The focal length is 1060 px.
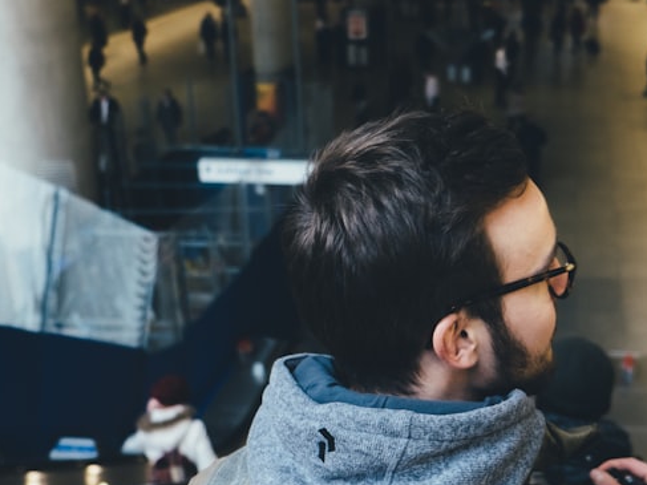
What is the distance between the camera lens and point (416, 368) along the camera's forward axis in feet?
4.36

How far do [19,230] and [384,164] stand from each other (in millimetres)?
7611

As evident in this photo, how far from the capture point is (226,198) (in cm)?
1110

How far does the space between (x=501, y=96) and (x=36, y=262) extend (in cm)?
1522

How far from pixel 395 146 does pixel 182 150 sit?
1379cm

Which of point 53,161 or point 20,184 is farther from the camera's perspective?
point 53,161

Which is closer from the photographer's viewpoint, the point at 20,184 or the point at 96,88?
the point at 20,184

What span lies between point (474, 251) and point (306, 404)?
0.27m

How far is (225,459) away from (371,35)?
25323mm

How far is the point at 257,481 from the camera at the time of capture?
1317 mm

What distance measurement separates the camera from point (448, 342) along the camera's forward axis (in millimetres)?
1287

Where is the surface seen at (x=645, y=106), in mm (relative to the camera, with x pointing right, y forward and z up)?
(6770, 21698, 2860)

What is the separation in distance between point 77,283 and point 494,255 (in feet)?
25.2

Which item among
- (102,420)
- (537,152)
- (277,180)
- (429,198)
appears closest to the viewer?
(429,198)

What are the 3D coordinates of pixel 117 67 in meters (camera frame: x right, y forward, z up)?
(-4.94, 26.05, 4.24)

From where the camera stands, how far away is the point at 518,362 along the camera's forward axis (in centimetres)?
133

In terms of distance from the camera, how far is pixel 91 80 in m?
24.8

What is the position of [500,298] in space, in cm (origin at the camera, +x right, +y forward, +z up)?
(22, 129, -7)

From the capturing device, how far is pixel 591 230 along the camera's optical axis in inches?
561

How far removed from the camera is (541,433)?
1268 millimetres

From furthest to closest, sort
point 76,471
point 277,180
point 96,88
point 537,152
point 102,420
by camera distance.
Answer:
point 96,88
point 537,152
point 277,180
point 102,420
point 76,471

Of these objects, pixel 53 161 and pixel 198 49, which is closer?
pixel 53 161

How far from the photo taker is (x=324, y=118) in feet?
48.1
